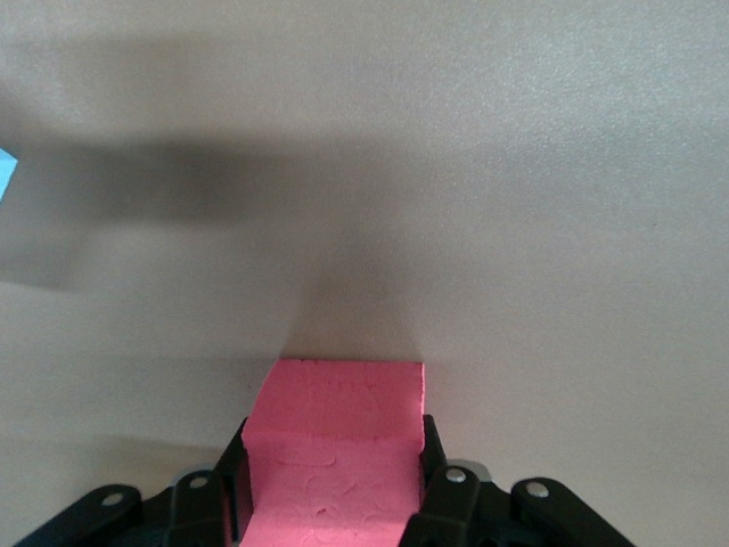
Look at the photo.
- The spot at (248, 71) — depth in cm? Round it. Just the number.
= 15
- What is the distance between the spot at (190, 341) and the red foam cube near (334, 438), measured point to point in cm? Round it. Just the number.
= 8
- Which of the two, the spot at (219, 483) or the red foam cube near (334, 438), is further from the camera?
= red foam cube near (334, 438)
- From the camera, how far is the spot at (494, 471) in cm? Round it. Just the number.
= 19
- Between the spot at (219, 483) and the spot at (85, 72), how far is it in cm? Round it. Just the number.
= 15
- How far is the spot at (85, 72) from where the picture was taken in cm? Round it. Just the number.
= 16
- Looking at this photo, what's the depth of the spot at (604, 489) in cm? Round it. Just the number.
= 19
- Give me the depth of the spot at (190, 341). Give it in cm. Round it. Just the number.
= 18
